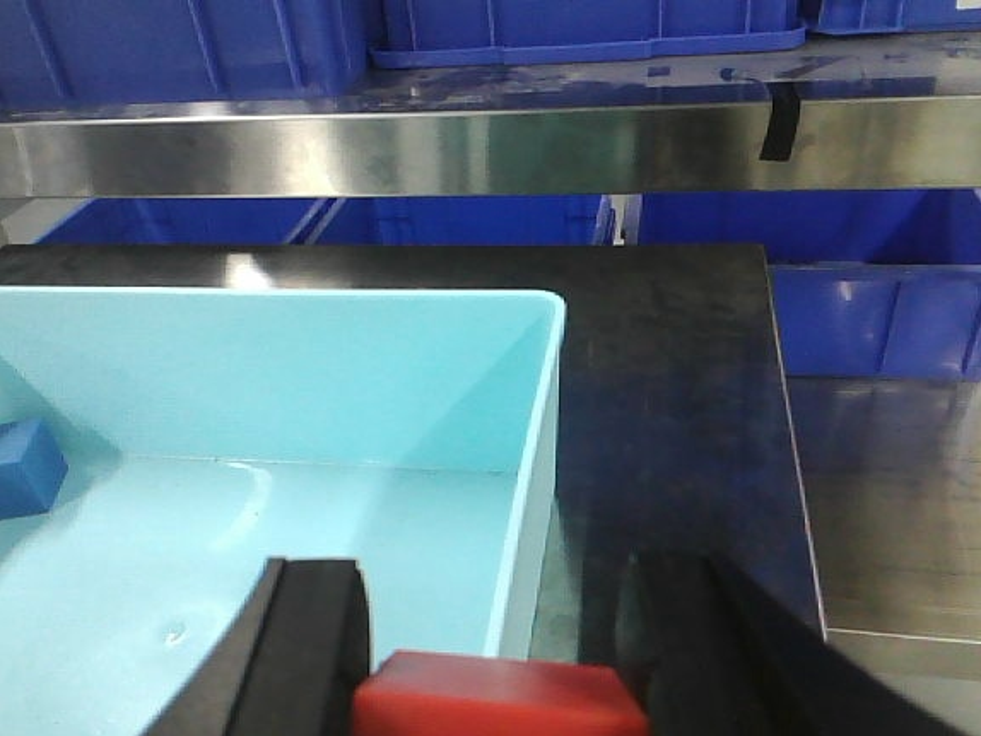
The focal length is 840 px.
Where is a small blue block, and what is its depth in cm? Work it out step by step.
Position in the image: (7, 472)
Edges: (0, 423), (17, 516)
Apparent size = sqrt((17 - 0)^2 + (516 - 423)^2) = 95 px
Physical size: about 4.8 cm
Depth = focal length * physical size / apparent size = 840 * 4.8 / 95 = 42.4 cm
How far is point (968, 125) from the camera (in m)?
0.507
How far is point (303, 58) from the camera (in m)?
0.629
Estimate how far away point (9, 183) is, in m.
0.664
